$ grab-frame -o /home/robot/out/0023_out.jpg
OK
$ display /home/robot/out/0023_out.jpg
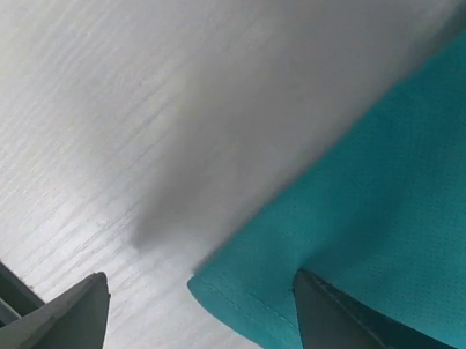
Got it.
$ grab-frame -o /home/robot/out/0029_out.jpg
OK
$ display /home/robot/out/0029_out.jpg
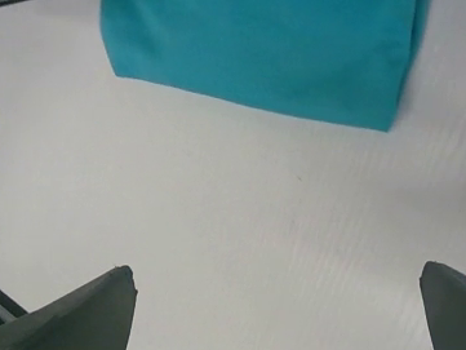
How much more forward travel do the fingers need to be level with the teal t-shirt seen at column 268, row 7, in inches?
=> 8.0
